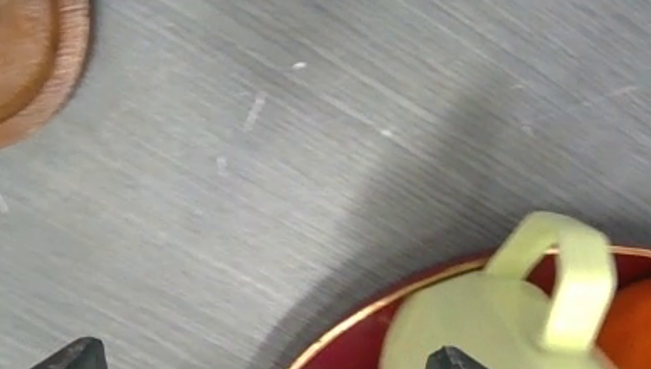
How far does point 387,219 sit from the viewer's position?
311 millimetres

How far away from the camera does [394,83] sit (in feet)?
0.965

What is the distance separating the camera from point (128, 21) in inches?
11.06

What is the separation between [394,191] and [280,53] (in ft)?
0.241

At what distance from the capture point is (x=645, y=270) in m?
0.315

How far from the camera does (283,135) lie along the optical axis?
0.977 ft

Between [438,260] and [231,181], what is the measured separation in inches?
3.77

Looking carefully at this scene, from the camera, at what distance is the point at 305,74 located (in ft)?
0.956

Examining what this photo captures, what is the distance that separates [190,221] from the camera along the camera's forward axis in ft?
1.007

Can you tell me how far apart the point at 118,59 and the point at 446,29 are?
0.127m

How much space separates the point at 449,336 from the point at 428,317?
0.80 inches

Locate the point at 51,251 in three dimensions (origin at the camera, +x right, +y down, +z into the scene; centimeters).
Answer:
(-11.9, 2.9, 30.7)

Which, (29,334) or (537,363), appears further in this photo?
(29,334)

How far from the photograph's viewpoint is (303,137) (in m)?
0.299

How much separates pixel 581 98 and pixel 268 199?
0.131 metres

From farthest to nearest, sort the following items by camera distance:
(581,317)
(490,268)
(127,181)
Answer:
(127,181)
(490,268)
(581,317)

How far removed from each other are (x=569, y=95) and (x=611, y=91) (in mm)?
17

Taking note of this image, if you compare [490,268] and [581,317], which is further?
[490,268]

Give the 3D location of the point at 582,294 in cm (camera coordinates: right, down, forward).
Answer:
(7.3, 3.1, 21.0)

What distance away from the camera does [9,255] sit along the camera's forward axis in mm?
307

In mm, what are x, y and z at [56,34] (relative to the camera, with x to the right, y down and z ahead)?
(-100, -55, 271)

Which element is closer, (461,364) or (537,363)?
(461,364)

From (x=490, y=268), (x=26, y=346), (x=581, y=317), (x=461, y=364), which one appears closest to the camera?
(x=461, y=364)
